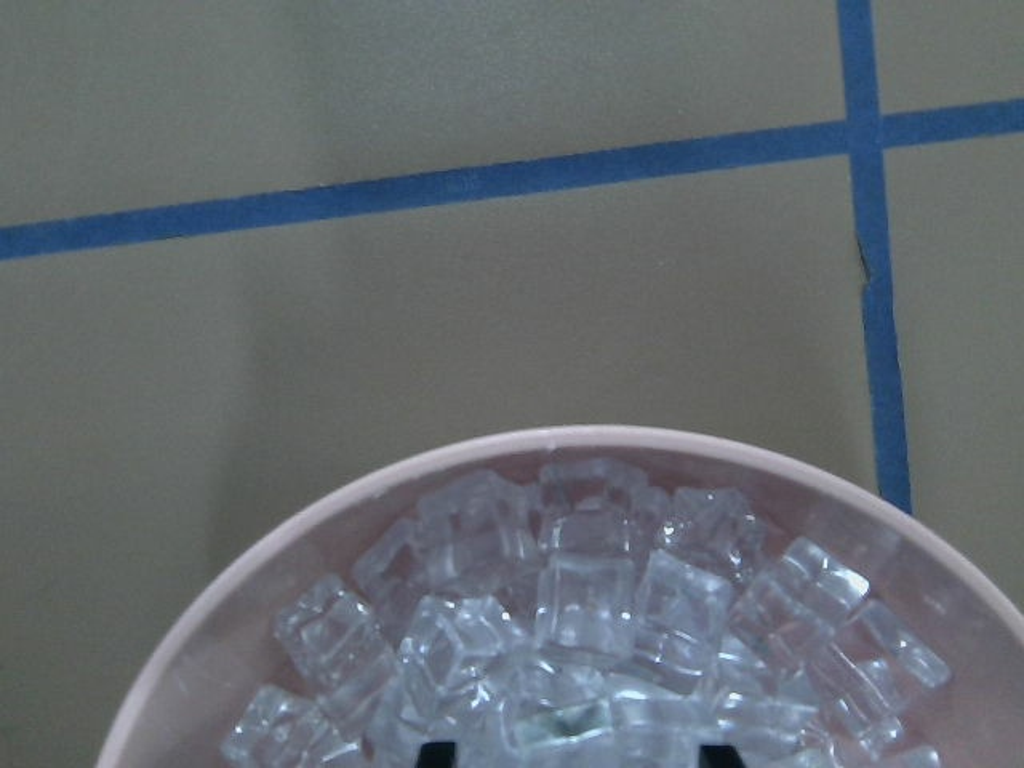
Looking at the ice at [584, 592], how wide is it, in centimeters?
approx. 2.2 centimeters

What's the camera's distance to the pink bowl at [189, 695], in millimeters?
approx. 153 millimeters

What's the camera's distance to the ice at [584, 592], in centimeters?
approx. 17.5 centimeters

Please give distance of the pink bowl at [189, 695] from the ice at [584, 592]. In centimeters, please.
approx. 8.8 centimeters

